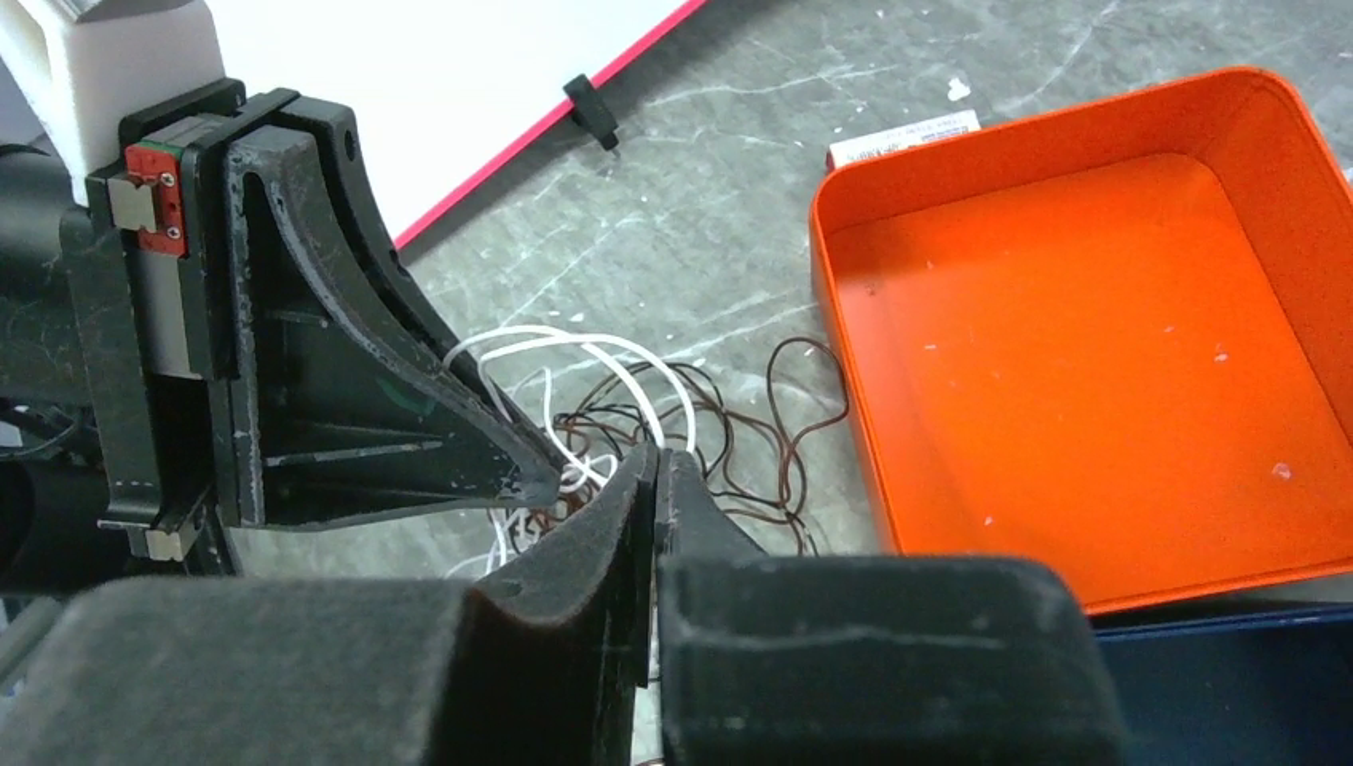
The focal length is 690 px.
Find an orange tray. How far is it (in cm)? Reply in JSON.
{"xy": [1082, 264], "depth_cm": 30.5}
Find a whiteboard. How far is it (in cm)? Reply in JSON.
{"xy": [449, 72], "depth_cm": 34.4}
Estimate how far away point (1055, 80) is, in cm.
33.6
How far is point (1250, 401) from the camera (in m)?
0.277
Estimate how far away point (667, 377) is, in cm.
33.0
